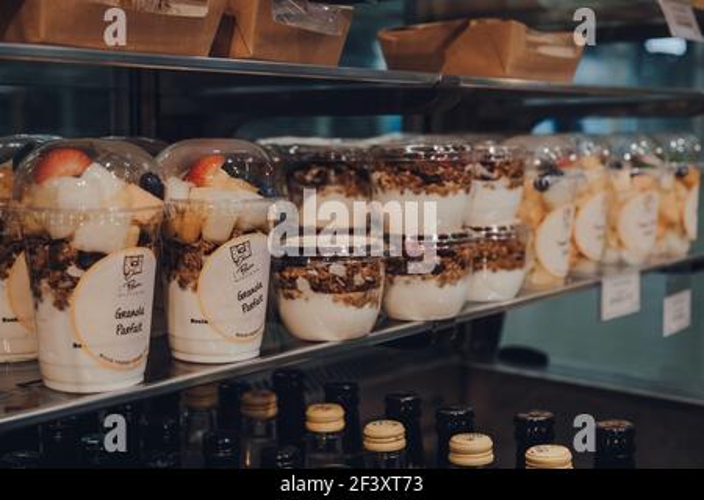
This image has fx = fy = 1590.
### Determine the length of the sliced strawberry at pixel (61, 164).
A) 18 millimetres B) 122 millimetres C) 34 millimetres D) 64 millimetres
C) 34 millimetres

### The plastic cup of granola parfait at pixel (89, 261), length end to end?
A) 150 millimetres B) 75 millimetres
A) 150 millimetres

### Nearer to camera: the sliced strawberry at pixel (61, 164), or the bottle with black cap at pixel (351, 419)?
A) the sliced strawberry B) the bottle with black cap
A) the sliced strawberry

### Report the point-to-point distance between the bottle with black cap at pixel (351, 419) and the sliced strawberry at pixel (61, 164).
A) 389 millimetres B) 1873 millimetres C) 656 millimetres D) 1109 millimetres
A) 389 millimetres

